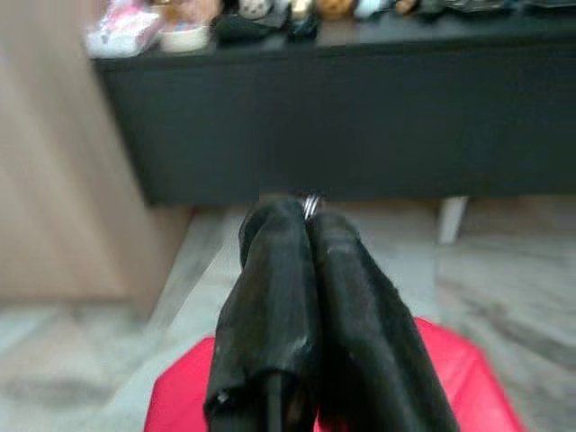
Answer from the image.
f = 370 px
<question>Find the distance between the point at <80, 76> and the camera. (Unit: centimeters) Write numbers in words.</question>
<answer>Sixty-six centimetres.</answer>
<question>From the camera, how far is the point at <97, 337>, in centimeters? Write numbers in words.</question>
<answer>Eighty-four centimetres.</answer>
<question>how far the point at <58, 394> from the point at <97, 337>
(Unit: centimeters) Write numbers in words.</question>
<answer>Thirteen centimetres.</answer>
<question>Please give distance of the point at <80, 76> from the point at <138, 124>. (Unit: centimeters) Write numbers in words.</question>
<answer>Thirteen centimetres.</answer>
